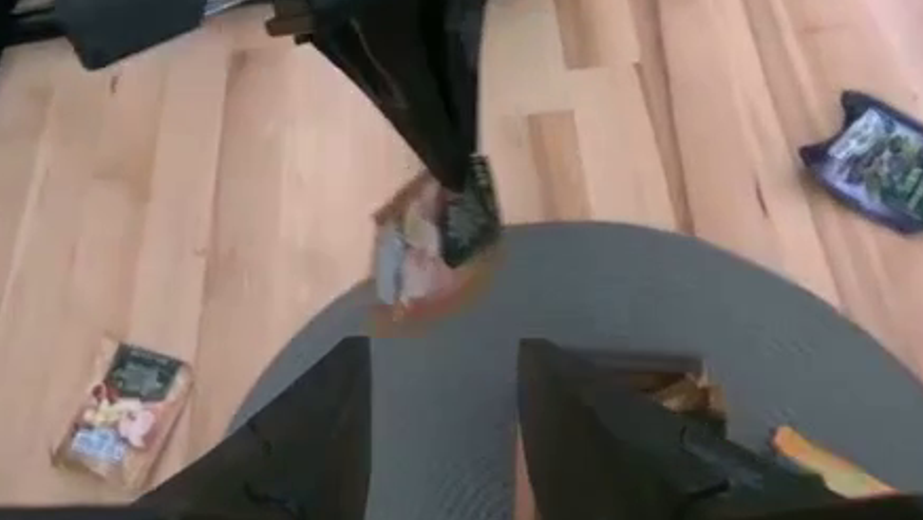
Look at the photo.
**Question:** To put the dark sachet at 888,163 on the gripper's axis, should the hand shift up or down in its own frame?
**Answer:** Down

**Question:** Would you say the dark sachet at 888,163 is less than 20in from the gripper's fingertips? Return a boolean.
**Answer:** True

